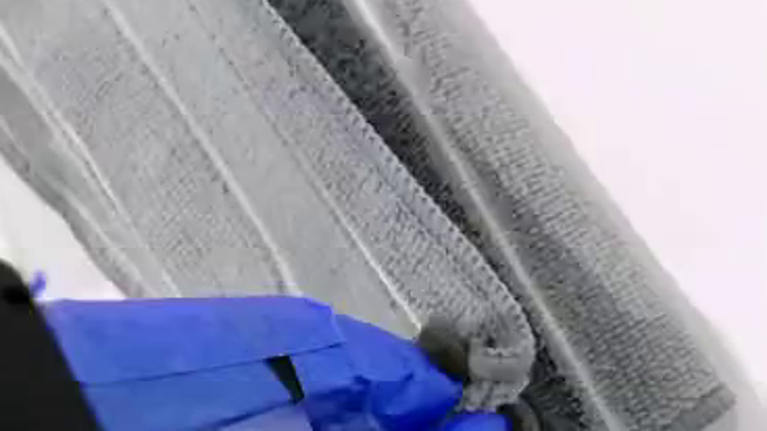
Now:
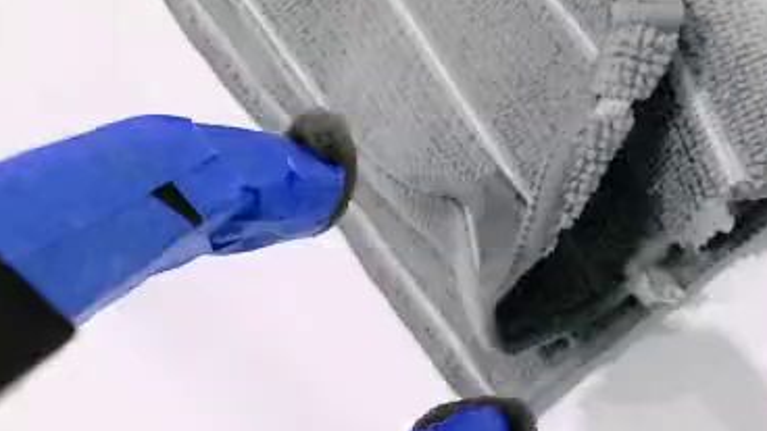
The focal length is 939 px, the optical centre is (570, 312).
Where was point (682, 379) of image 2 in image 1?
out of view
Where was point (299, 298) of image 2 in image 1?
out of view
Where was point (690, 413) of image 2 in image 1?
out of view
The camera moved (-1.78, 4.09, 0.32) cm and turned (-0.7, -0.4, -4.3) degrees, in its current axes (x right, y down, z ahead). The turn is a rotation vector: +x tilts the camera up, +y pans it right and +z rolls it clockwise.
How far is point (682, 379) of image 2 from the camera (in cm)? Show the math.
Same point in image 1: out of view, so can't triangulate
Estimated depth ≈ 19.2 cm
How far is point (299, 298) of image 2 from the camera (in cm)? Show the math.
Same point in image 1: out of view, so can't triangulate
Estimated depth ≈ 22.2 cm
